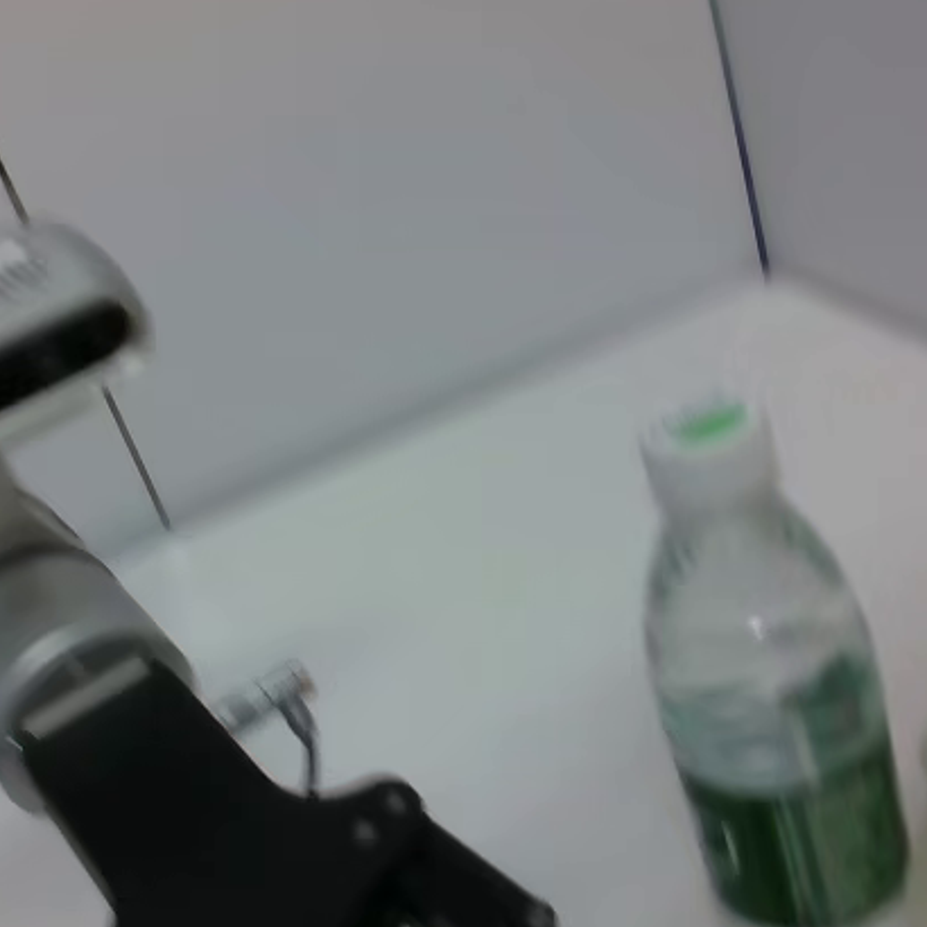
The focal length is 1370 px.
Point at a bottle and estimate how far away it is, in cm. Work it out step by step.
Location: (760, 650)
Endpoints: (666, 727), (879, 674)
Size in pixels = sqrt((879 - 666)**2 + (727 - 674)**2) = 219 px
True size ~ 5.7 cm
Depth = focal length * true size / size in pixels = 1370 * 5.7 / 219 = 35.7 cm
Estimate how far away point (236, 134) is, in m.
0.748
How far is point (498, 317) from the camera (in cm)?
83.1
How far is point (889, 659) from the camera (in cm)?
50.5
